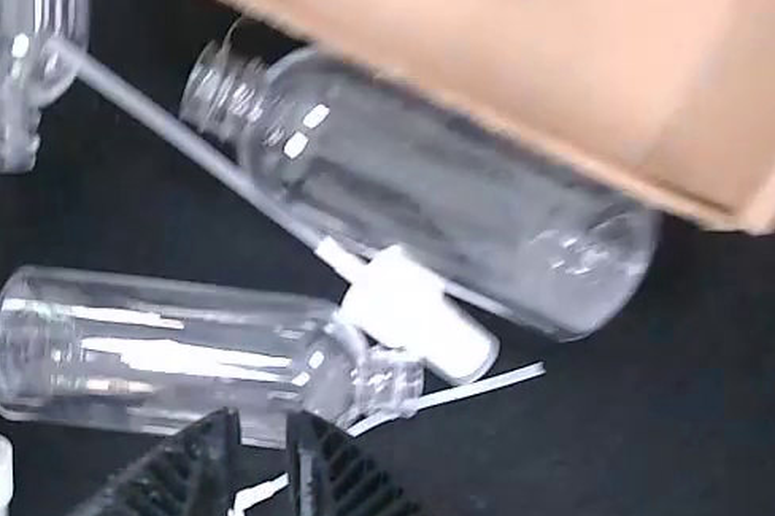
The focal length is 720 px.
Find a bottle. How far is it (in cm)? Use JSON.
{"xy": [375, 167], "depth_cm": 19.3}
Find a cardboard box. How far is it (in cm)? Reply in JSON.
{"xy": [669, 80], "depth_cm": 18.4}
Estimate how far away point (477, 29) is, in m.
0.181
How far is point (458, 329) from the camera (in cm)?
20.4
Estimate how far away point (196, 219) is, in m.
0.204
